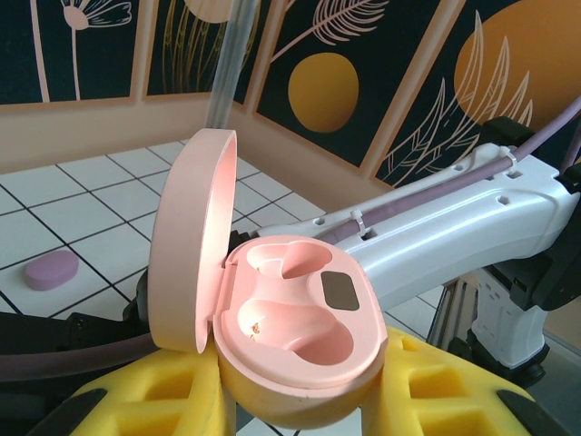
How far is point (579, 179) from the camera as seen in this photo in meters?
0.192

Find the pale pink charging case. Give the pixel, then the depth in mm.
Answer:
(300, 319), 84 mm

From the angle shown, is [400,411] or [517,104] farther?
[517,104]

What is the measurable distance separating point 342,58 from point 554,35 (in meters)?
0.379

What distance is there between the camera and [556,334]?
0.741 meters

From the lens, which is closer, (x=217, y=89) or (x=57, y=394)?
(x=57, y=394)

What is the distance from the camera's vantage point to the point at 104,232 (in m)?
0.554

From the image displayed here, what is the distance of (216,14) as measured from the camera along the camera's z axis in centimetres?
80.2

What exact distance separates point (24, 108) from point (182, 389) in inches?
26.51

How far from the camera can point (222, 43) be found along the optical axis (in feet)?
2.856

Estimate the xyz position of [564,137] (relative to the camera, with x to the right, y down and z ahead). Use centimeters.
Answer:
(48.7, -14.6, 62.9)

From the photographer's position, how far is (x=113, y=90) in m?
0.683

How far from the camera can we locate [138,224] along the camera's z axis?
1.946 ft

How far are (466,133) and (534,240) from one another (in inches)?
22.71

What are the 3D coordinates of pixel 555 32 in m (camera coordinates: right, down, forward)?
(0.449, -0.316, 0.600)

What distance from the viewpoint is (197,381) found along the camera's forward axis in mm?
67

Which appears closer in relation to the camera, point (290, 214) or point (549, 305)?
point (549, 305)

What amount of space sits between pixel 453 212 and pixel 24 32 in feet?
2.077
